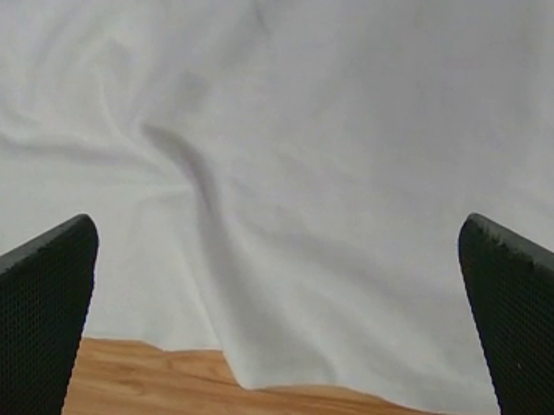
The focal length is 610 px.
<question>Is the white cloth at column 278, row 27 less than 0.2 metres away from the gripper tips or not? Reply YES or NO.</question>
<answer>YES</answer>
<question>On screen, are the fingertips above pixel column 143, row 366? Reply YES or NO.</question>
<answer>YES</answer>
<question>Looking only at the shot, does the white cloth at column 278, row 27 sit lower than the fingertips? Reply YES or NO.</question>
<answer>NO</answer>
